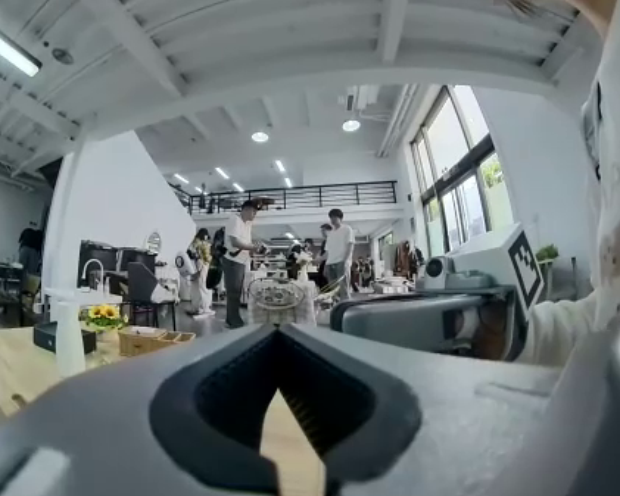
the point at (407,24)-to-point at (469,187) depth gap (centimeters): 272
closer: the point at (368,19) or the point at (332,162): point at (368,19)
real distance the point at (368,19) to the point at (223,33) (centimeters): 117
the point at (312,162) distance to camera (centimeters): 636
measured depth of the point at (307,47) (centimeters): 144
distance from the point at (307,47) to the point at (407,24) (centimeters): 86
the point at (223,33) depth (centimeters): 116
